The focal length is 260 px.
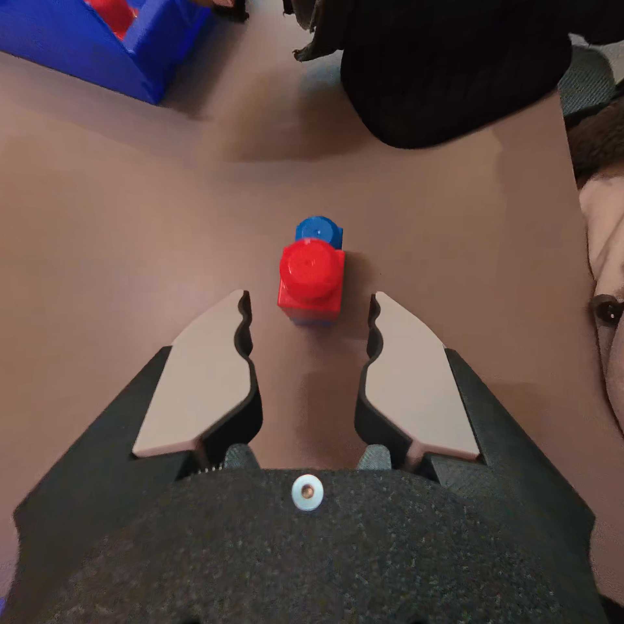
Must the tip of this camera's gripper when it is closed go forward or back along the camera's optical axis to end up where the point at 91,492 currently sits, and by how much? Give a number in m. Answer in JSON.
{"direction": "back", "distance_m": 0.092}

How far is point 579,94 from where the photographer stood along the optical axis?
0.853 ft

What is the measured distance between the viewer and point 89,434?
0.06m

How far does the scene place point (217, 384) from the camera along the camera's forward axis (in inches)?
2.94

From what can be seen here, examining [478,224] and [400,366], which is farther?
[478,224]

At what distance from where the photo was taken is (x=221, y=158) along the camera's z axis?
0.755 feet

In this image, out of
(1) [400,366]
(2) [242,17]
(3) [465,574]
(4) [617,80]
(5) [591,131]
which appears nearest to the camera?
(3) [465,574]

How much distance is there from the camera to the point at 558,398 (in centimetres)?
18.6

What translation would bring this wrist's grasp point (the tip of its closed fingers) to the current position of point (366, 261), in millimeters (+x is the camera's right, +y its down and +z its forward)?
(45, -31, 66)

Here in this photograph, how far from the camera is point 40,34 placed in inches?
8.20

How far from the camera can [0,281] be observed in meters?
0.22

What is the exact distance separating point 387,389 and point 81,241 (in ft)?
0.90

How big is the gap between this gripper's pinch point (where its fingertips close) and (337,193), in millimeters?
121

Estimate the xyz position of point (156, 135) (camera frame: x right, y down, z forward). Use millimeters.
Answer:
(-140, -160, 236)

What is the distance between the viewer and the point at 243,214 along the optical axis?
0.22 metres

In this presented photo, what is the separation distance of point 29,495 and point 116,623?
0.22 meters

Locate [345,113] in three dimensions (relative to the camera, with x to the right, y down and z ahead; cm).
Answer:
(3.0, -17.7, 23.3)

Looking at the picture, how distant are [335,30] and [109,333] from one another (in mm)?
278

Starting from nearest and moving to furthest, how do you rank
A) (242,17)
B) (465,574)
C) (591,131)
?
(465,574)
(242,17)
(591,131)

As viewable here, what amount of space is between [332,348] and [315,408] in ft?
0.15

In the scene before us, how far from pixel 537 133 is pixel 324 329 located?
246mm

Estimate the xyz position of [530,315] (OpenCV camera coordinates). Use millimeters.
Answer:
(165, 3, 197)

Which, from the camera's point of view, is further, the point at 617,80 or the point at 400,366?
the point at 617,80

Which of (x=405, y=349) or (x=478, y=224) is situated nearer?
(x=405, y=349)

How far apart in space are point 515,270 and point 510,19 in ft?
0.66

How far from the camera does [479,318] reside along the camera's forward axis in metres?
0.20

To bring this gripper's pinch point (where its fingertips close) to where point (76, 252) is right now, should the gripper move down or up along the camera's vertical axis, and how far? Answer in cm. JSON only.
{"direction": "up", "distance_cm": 4.0}
